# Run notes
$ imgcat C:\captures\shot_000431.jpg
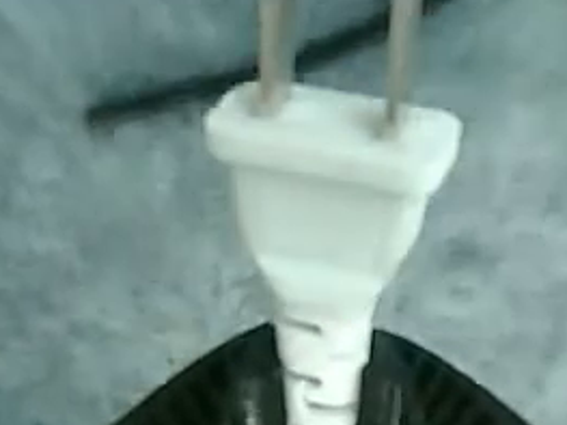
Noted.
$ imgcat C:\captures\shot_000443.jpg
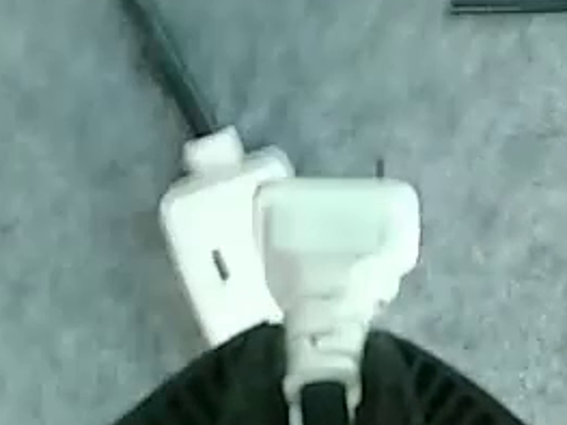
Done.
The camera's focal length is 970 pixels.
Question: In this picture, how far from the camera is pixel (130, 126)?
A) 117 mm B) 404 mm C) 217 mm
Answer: C

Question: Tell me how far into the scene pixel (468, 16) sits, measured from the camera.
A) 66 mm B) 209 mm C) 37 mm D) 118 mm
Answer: B

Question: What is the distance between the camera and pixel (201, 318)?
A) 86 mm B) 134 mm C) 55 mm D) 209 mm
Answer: D

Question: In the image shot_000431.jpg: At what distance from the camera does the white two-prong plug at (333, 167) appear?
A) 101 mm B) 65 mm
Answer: A

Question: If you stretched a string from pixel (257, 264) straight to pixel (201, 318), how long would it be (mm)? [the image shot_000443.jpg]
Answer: 17 mm

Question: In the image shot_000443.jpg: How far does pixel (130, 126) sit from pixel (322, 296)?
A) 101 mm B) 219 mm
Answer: A

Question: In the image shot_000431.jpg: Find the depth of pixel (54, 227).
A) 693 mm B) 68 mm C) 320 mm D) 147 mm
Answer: D

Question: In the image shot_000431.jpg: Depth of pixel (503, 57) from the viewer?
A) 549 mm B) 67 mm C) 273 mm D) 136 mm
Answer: D

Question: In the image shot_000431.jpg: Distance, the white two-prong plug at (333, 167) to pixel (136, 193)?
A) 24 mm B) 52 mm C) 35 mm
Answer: B

